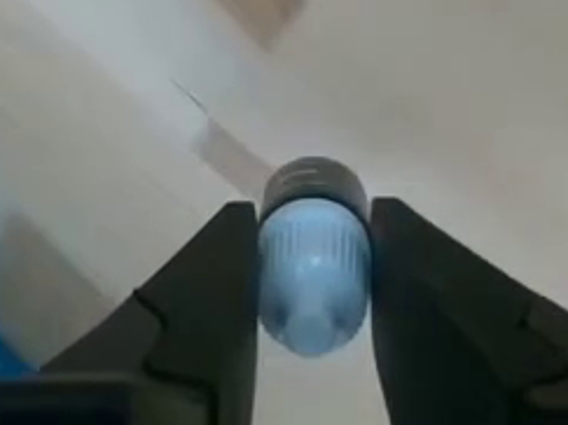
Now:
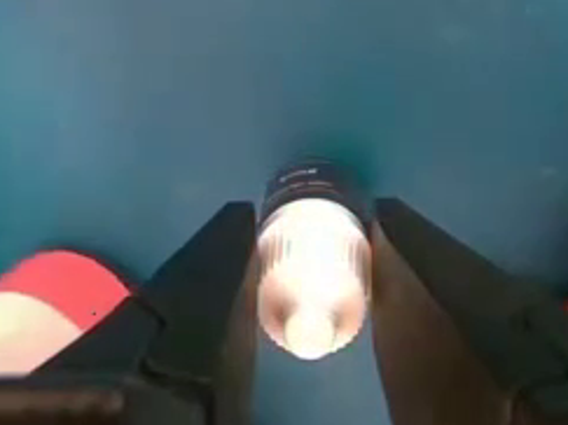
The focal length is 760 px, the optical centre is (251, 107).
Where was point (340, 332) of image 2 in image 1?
moved
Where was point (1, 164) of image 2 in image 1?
out of view
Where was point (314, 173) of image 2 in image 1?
on the gripper
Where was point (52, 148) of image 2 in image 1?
out of view
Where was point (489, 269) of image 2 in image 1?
on the gripper
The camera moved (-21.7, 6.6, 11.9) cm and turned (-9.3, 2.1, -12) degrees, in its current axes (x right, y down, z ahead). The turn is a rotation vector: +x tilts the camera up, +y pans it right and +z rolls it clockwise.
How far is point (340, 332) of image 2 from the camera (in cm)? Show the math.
In image 1: it moved, so can't triangulate
Depth by eye ≈ 9.1 cm
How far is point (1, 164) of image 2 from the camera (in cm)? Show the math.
In image 1: out of view, so can't triangulate
Depth by eye ≈ 15.6 cm
